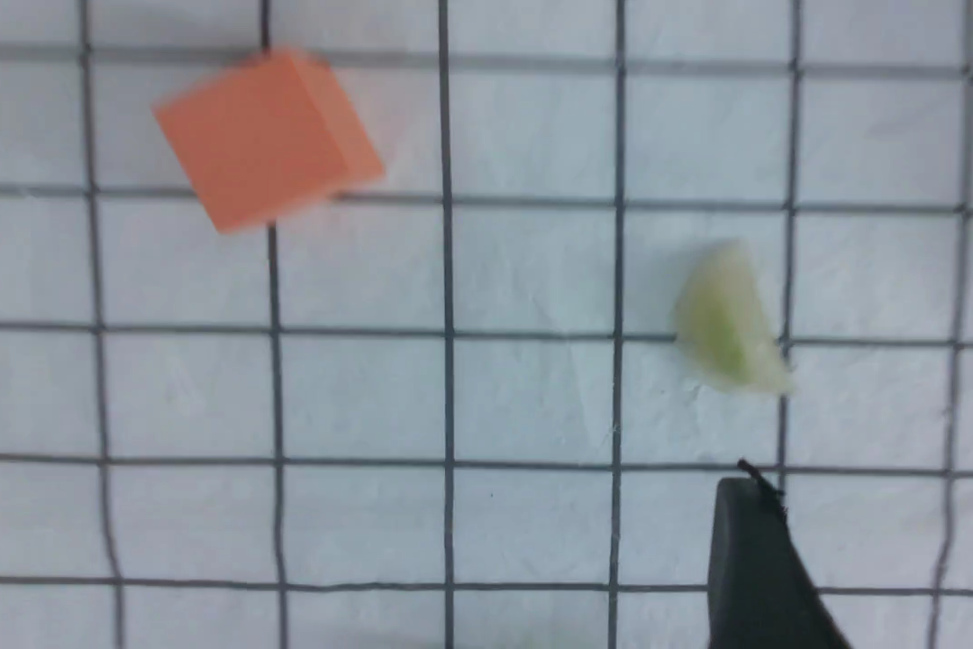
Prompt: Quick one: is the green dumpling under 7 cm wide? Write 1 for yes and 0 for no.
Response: 1

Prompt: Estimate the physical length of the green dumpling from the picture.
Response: 4.1 cm

